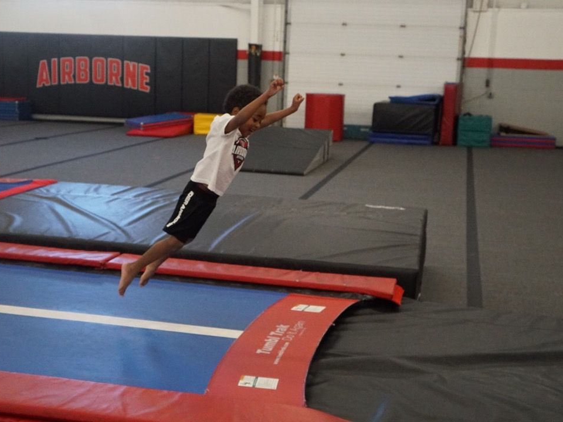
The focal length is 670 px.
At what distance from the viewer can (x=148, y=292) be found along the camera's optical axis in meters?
3.51

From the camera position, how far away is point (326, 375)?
8.50ft

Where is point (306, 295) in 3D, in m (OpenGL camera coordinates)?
(0.13, -0.44, -3.47)

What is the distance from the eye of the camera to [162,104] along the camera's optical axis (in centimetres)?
1348

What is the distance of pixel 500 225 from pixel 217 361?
13.1 ft

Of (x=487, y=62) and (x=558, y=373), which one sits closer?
(x=558, y=373)

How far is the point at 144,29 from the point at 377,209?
9802mm

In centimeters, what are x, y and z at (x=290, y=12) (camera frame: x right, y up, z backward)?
(16, 380, -1272)

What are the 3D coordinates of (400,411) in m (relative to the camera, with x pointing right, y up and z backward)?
(0.41, -0.69, -2.32)

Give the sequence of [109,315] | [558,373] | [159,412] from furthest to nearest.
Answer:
[109,315]
[558,373]
[159,412]

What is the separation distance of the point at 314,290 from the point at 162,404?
1520 mm

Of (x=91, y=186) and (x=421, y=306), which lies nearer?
(x=421, y=306)

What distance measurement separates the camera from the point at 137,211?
4.78 m

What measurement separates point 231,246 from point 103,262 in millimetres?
756

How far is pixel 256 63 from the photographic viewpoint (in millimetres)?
12733

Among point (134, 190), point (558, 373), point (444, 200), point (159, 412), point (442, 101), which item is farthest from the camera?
point (442, 101)

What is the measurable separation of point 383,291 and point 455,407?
1.08 metres

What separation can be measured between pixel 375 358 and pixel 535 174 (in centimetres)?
694

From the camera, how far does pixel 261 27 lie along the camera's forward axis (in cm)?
1287

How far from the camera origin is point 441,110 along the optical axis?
1207 cm

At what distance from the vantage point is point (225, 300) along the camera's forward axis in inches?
134

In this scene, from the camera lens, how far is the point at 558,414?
233 cm

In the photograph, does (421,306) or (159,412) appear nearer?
(159,412)
